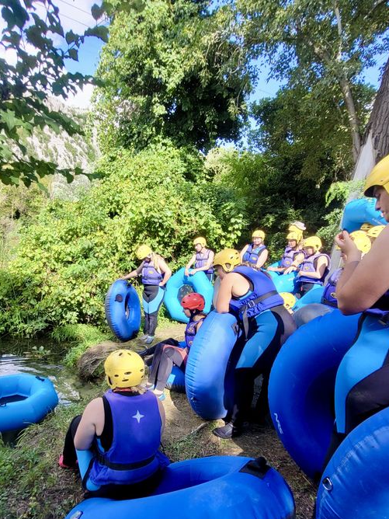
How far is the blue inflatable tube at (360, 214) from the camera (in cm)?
264.3
